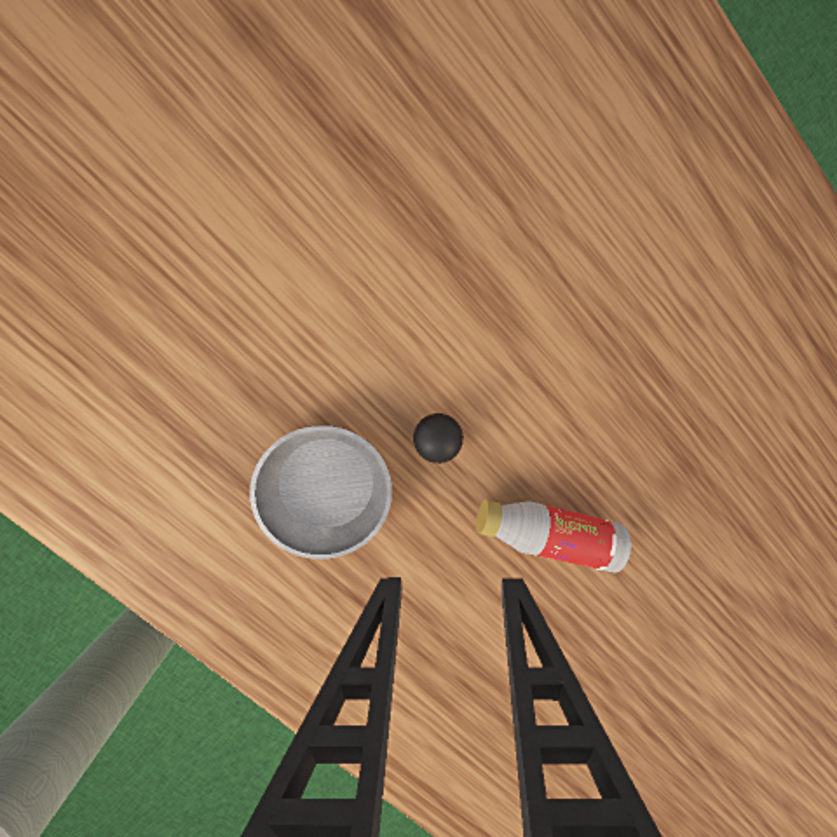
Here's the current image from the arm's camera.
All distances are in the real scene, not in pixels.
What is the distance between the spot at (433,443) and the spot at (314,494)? 11.7 cm.
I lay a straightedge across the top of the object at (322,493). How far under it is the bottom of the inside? 2.8 cm.
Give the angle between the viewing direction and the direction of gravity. 9°.
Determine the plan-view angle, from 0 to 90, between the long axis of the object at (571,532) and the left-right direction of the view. 16°.
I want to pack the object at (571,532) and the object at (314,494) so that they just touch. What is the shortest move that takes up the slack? 8.2 cm.
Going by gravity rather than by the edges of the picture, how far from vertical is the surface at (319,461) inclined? 90°.
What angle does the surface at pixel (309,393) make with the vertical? 90°.
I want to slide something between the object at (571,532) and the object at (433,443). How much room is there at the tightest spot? 5.0 cm.
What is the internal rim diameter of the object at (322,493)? 10.4 cm.
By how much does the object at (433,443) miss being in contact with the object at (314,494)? 2.8 cm.
